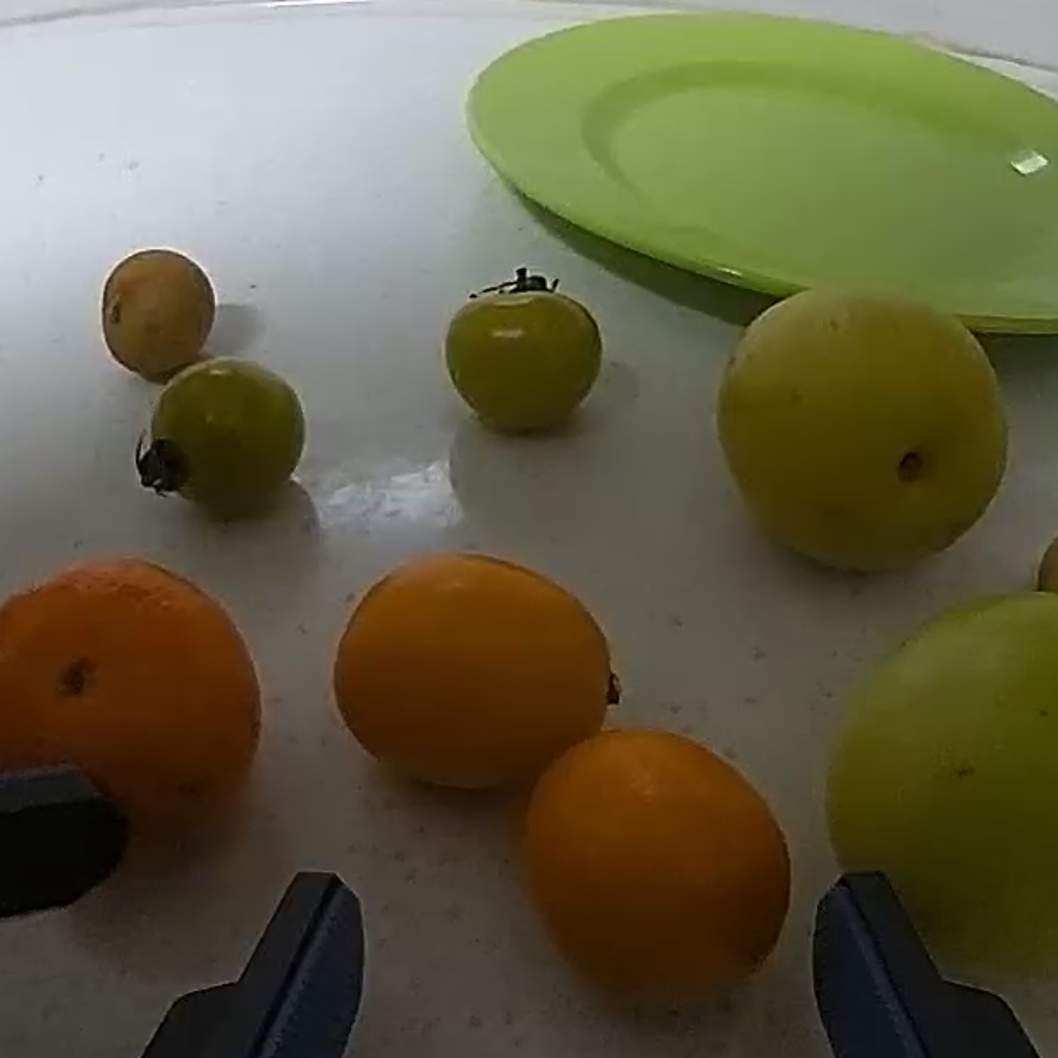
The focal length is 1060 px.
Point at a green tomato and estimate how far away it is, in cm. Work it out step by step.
Position in the image: (520, 344)
Edges: (458, 313), (584, 397)
Size in pixels = √((584 - 458)² + (397 - 313)²) = 151 px
Actual size ≈ 2.9 cm
Depth = focal length × actual size / size in pixels = 1060 × 2.9 / 151 = 20.4 cm
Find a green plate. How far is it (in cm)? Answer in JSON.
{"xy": [749, 152], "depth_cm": 30.4}
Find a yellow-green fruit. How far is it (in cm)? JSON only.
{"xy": [864, 430], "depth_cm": 16.0}
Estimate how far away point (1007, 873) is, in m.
0.11
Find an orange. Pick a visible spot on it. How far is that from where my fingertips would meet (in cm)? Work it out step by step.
Where the fingertips would meet: at (598, 897), depth ≈ 12.9 cm
Orange: at (654, 857), depth ≈ 11.8 cm
Forward = object depth - fingertip depth = 11.8 - 12.9 = -1.1 cm
Right of the fingertips ≈ 0.6 cm
Down from the fingertips ≈ -0.8 cm
Straight-line distance = √(forward² + right² + down²) = √((-1.1)² + 0.6² + (-0.8)²) = 1.5 cm
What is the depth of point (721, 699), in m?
0.17
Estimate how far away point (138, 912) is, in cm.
13.5
